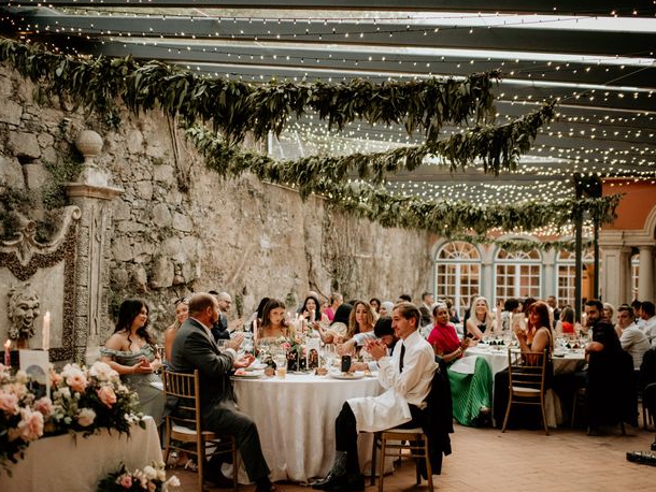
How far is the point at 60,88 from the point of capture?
18.9 ft

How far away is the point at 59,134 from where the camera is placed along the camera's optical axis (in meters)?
7.04

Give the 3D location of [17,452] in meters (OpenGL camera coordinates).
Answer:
(-1.18, -0.79, -2.62)

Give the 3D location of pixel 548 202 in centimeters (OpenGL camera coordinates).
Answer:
(411, 81, -1273)

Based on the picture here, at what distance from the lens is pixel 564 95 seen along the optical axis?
8.11 m

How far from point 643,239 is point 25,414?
44.1ft

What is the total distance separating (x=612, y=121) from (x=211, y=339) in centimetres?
705

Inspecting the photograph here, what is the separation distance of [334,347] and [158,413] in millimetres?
1617

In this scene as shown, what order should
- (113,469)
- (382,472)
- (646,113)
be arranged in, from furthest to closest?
1. (646,113)
2. (382,472)
3. (113,469)

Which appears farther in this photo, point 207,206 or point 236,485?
point 207,206

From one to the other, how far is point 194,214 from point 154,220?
988mm

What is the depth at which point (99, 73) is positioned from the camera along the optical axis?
5.38m

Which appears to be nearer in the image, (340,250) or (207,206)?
(207,206)

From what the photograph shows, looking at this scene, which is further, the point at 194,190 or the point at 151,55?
the point at 194,190

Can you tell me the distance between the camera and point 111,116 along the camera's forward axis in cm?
781

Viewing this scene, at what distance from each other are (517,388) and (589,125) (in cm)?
451

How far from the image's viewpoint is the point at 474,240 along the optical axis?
2120 centimetres

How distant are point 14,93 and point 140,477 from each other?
479cm

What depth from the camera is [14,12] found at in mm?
6768

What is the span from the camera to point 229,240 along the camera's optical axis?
10.5 meters

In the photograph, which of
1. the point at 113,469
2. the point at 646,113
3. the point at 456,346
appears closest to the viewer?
the point at 113,469

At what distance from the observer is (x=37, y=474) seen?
279cm

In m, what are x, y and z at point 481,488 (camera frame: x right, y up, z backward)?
(1.11, -1.76, -4.97)
